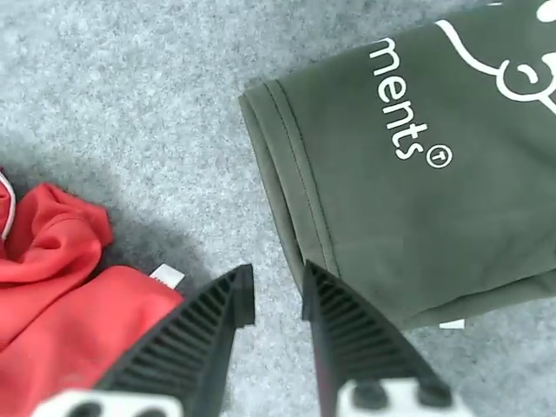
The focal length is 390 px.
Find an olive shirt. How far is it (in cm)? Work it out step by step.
Position in the image: (417, 218)
Edge pixels: (393, 35), (463, 318)
Size in pixels = √((463 - 393)² + (318 - 35)²) = 292 px
Real size ≈ 16.4 cm
Depth = focal length · real size / size in pixels = 390 · 16.4 / 292 = 21.9 cm
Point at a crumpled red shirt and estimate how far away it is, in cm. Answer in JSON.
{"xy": [61, 295], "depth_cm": 18.8}
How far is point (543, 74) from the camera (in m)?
0.20
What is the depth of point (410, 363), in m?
0.09
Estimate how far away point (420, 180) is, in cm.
21.7
